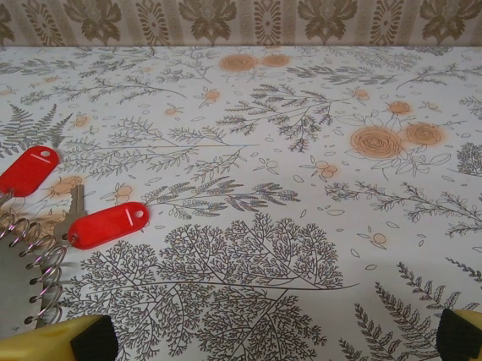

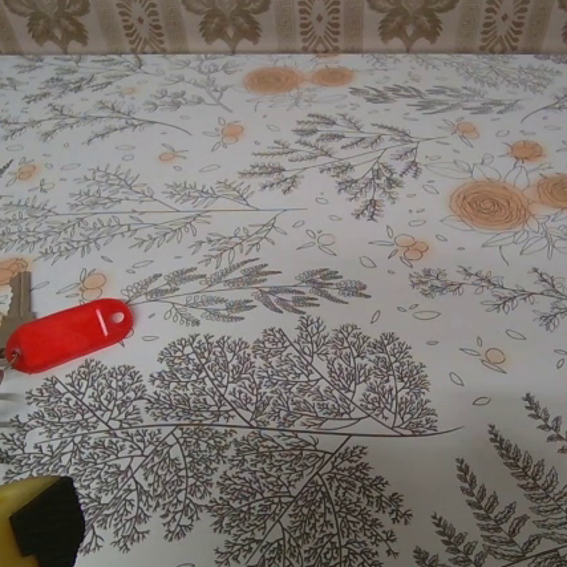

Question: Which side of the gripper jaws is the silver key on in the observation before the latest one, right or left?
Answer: left

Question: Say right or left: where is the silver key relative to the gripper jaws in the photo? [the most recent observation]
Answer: left

